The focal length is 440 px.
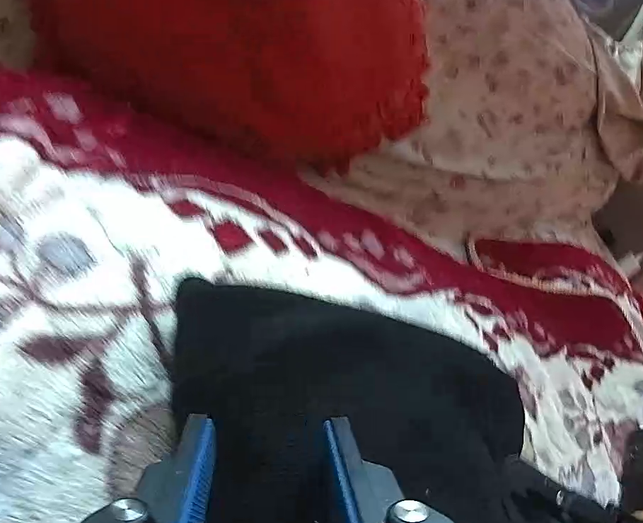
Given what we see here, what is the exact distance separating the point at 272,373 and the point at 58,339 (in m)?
0.087

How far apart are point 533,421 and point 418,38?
401 mm

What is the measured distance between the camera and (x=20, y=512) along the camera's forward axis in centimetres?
10.1

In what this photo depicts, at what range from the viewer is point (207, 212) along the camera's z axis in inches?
10.23

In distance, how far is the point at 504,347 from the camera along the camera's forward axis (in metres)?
0.400

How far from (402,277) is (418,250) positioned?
7.5 cm

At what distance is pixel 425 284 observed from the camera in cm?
37.3

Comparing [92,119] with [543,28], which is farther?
[543,28]

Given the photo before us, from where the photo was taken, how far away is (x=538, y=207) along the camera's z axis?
30.55 inches

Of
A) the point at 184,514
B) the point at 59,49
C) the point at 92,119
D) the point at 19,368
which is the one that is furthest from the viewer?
the point at 59,49

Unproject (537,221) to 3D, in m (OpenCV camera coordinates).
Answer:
(0.423, -0.090, 0.785)

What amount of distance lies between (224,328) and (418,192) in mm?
516

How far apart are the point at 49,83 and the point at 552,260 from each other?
75.2 cm

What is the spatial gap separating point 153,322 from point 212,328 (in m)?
0.037

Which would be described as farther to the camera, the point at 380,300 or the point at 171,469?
the point at 380,300

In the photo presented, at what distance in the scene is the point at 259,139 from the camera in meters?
0.409

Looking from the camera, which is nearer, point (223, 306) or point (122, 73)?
point (223, 306)

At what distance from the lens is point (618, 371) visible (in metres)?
0.532

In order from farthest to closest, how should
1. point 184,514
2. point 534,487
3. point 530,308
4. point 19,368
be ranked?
point 530,308
point 534,487
point 19,368
point 184,514

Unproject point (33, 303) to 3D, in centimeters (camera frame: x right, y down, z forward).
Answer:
(-11.7, 1.3, 15.0)

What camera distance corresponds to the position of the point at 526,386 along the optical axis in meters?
0.370

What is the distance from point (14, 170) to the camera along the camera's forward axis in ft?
0.598

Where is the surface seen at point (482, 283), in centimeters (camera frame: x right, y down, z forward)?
(18.9, 2.1, 49.1)
